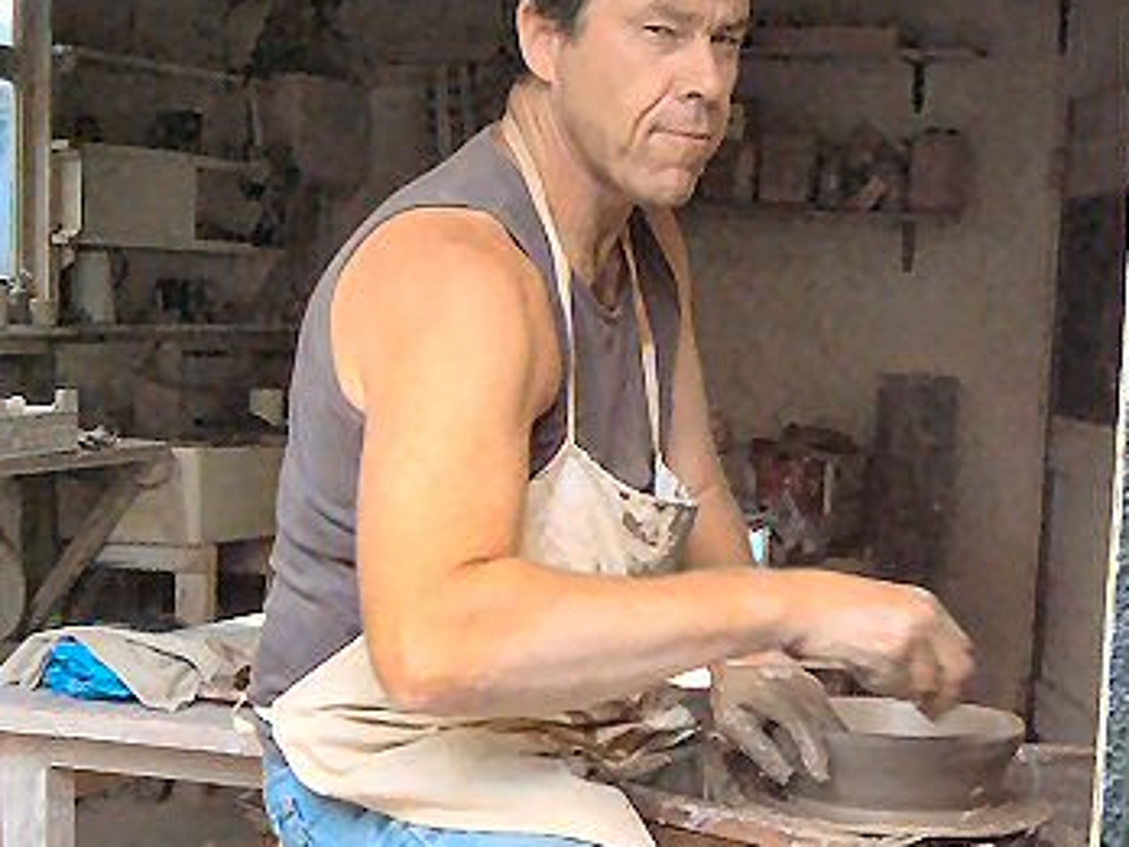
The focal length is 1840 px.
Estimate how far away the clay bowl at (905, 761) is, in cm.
159.5
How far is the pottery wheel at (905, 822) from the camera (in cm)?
157.1
